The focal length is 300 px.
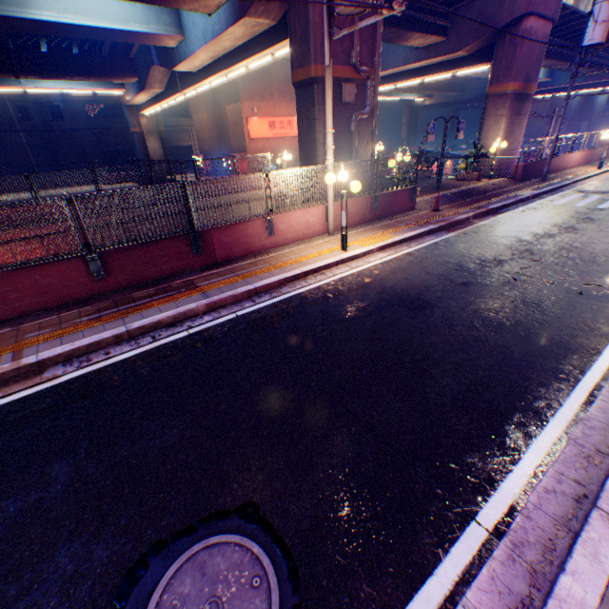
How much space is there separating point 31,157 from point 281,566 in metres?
50.4

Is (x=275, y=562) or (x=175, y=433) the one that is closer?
(x=275, y=562)

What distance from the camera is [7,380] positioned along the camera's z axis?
494 centimetres

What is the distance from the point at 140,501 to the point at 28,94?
170 ft

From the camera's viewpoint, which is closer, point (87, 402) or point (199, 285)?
point (87, 402)

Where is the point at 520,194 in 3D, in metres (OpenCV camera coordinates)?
(10.67, -5.44, 15.08)

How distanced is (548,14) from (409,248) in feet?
60.0

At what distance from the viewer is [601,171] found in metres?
20.4

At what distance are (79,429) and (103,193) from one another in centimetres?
480

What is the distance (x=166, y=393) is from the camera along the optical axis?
4.52 meters

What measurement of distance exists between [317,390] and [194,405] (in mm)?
1740

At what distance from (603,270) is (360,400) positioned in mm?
7512

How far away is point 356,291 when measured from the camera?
714 cm

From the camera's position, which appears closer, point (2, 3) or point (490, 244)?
point (490, 244)

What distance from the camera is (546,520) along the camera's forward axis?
2773mm

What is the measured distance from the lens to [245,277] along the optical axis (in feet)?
25.4

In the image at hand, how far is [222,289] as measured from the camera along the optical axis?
716cm

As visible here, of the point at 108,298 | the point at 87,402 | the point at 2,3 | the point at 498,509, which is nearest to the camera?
the point at 498,509

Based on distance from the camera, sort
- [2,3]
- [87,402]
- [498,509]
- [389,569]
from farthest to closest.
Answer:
1. [2,3]
2. [87,402]
3. [498,509]
4. [389,569]

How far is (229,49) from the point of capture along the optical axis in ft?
47.3

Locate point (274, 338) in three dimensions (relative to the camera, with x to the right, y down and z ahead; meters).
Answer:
(-0.55, 0.62, 5.63)

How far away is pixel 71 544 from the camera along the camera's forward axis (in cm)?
283

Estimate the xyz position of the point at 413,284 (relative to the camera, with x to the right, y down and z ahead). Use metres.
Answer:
(2.62, -0.49, 7.32)
